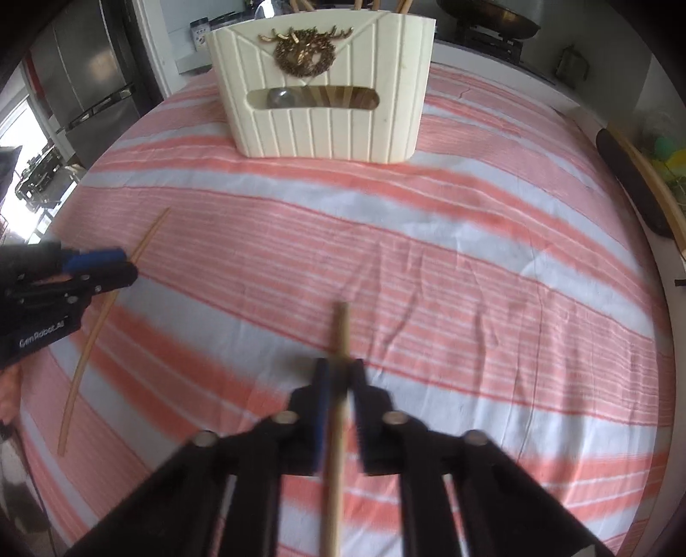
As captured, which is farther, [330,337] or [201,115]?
[201,115]

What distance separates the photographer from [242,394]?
119 mm

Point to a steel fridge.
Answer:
[86,86]

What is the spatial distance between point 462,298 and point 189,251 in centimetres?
17.6

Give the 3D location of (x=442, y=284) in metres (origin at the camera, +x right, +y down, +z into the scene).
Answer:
(0.059, -0.006, 0.142)

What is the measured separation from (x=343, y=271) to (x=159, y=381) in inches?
4.96

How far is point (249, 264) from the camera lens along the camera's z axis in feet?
0.493

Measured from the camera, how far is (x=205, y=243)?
15.9 centimetres

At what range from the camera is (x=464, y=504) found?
0.158ft

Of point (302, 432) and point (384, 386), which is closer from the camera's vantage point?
point (302, 432)

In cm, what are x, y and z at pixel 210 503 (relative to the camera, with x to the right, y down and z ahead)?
(-3.3, 5.3, 4.6)

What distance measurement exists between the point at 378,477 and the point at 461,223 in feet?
0.525

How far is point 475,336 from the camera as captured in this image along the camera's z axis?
0.422ft

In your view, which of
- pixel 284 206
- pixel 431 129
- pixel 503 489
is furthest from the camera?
pixel 431 129

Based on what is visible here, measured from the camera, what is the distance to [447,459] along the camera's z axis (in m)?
0.064

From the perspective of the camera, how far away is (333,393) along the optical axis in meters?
0.120

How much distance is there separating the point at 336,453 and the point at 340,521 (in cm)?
3.7

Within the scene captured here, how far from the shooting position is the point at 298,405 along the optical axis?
8.6 centimetres
